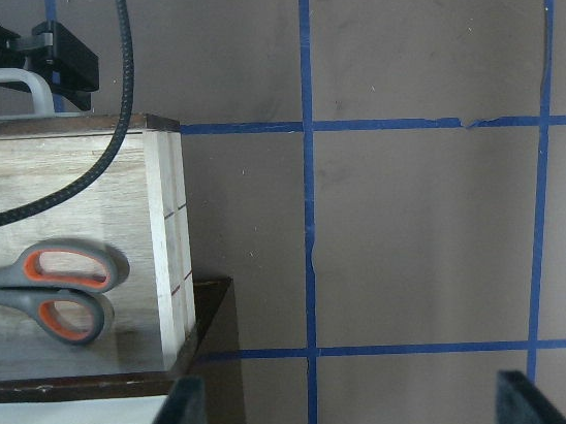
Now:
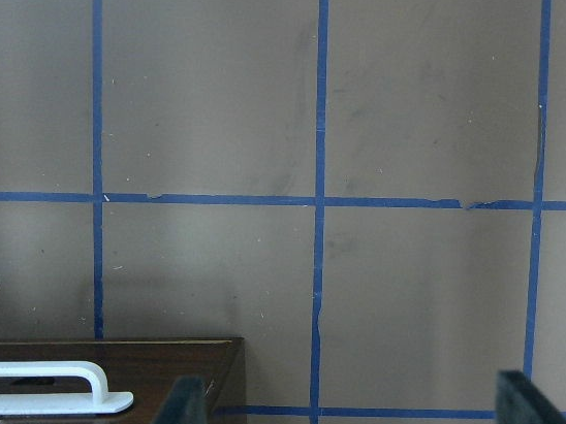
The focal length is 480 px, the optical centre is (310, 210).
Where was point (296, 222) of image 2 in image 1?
[283, 150]
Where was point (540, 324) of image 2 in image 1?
[548, 249]
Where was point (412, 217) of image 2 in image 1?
[409, 139]
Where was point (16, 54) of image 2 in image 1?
out of view
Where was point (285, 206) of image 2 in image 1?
[270, 133]
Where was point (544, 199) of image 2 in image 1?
[552, 113]
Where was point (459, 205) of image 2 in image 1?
[459, 124]
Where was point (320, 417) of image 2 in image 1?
[318, 357]
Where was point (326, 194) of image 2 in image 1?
[315, 118]
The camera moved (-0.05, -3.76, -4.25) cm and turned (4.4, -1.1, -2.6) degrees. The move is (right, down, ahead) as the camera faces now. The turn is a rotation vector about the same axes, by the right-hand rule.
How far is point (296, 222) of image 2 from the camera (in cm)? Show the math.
Same point in image 1: (283, 150)
Lens distortion: small
Corrected for the turn = (283, 150) rotated by (-4.4, 1.1, 2.6) degrees = (294, 186)
Disparity in y = 186 - 222 = -36 px
Pixels from centre = 186 - 210 = -24 px
Depth = (focal length × move down - pixels from centre × move ahead) / disparity = (480 × (-3.76) - (-24) × (-4.25)) / (-36) = (-1804.8 - 102) / (-36) = -1906.8 / (-36) = 53.0 cm
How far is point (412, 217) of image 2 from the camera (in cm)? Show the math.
Same point in image 1: (409, 139)
Lens distortion: small
Corrected for the turn = (409, 139) rotated by (-4.4, 1.1, 2.6) degrees = (420, 181)
Disparity in y = 181 - 217 = -36 px
Pixels from centre = 181 - 210 = -29 px
Depth = (focal length × move down - pixels from centre × move ahead) / disparity = (480 × (-3.76) - (-29) × (-4.25)) / (-36) = (-1804.8 - 123.25) / (-36) = -1928.05 / (-36) = 53.6 cm
